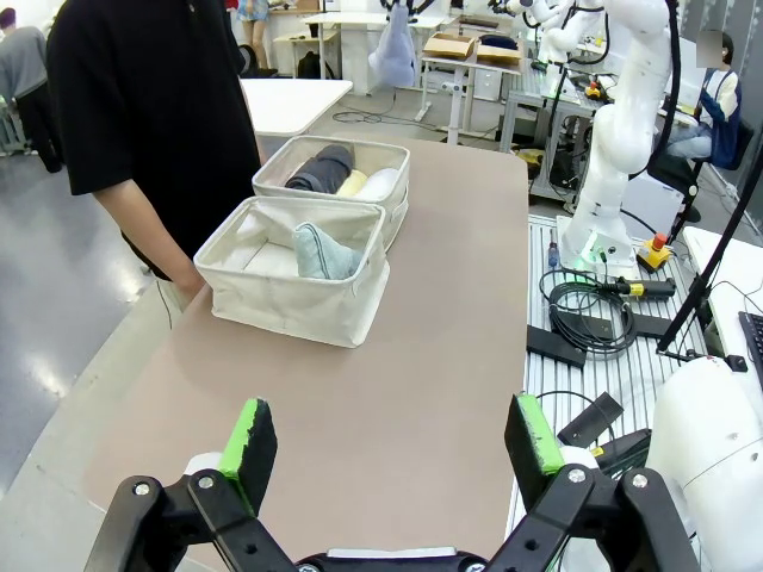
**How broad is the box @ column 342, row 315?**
33.2 centimetres

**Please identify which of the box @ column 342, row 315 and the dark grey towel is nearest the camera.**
the box

